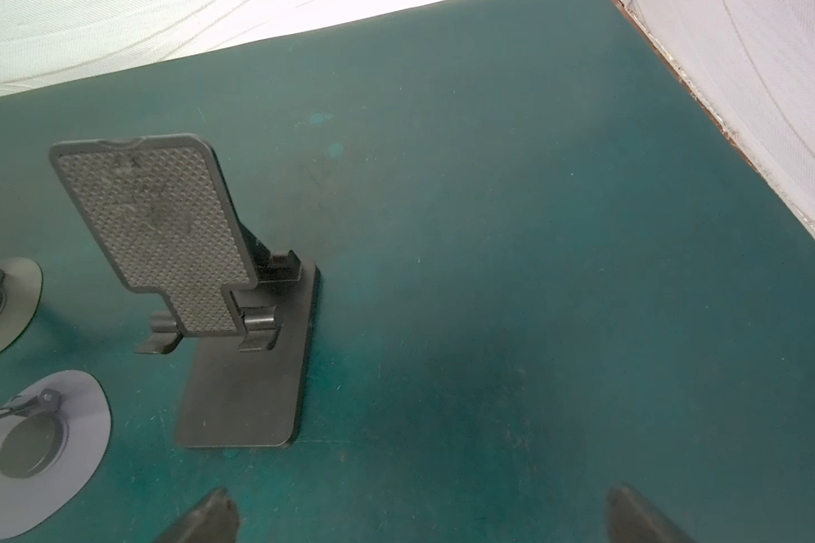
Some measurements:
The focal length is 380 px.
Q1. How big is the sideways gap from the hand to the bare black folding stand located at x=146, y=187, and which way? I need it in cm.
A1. 11.2 centimetres left.

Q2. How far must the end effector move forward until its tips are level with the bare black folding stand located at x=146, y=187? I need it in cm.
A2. About 10.1 centimetres.

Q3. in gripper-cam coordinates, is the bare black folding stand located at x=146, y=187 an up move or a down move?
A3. Up.

